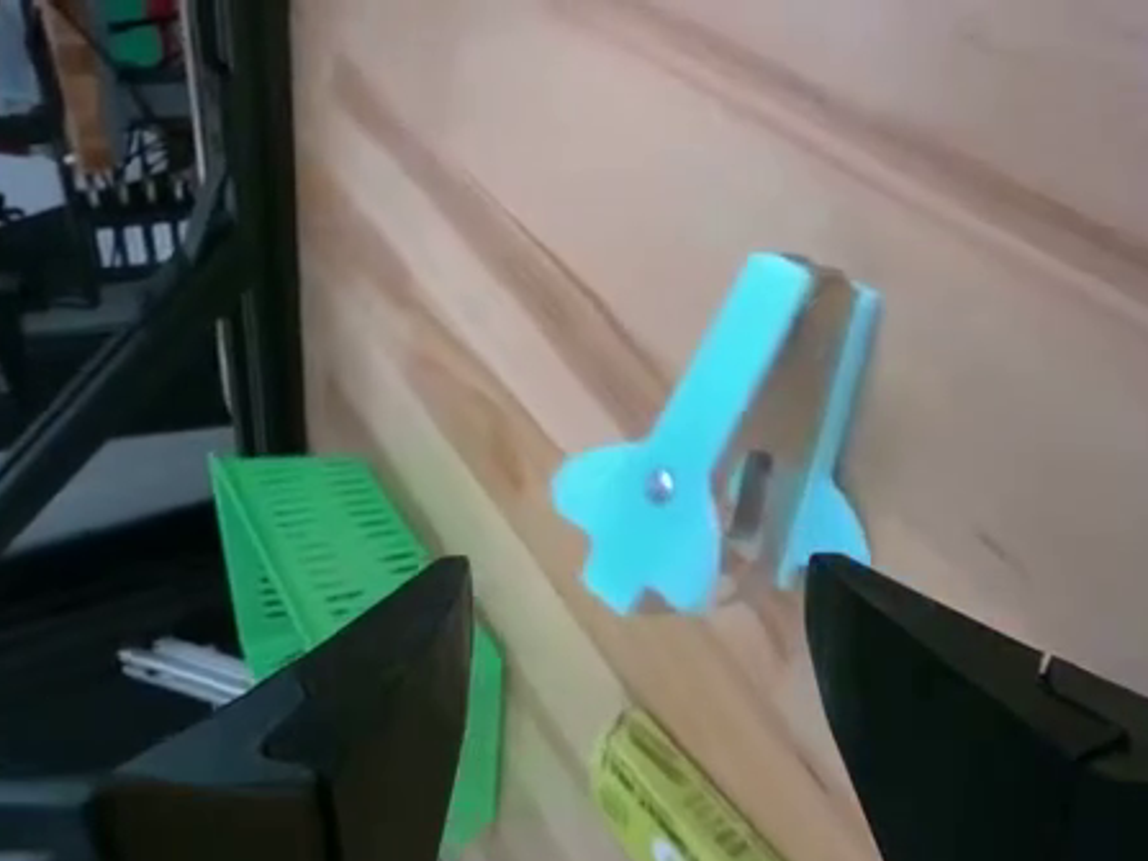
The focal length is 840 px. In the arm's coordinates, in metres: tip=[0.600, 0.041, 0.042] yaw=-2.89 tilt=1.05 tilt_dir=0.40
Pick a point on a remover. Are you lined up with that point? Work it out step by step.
Remover: at (725, 443)
Where the gripper would land if lowered vertically: (702, 583)
Error right in the picture ≈ -0.007 m (measured parallel to the ground, though from here the point appears right of the landing spot)
Error up in the picture ≈ 0.016 m
Picture right, in the arm's axes = (cos(yaw), sin(yaw)) = (cos(-2.89), sin(-2.89)) = (-0.969, -0.249)
Picture up, in the arm's axes = (-sin(yaw), cos(yaw)) = (0.249, -0.969)
Move = error right · picture right + error up · picture up = -0.007 · (-0.969, -0.249) + 0.016 · (0.249, -0.969) = (0.011, -0.014) m
Target = tip + move = (0.600, 0.041) + (0.011, -0.014) = (0.611, 0.027) m
Length of the move = √(0.011² + (-0.014)²) = 0.018 m
Lined up (within 0.02 m)? 0.018 < 0.02, so yes
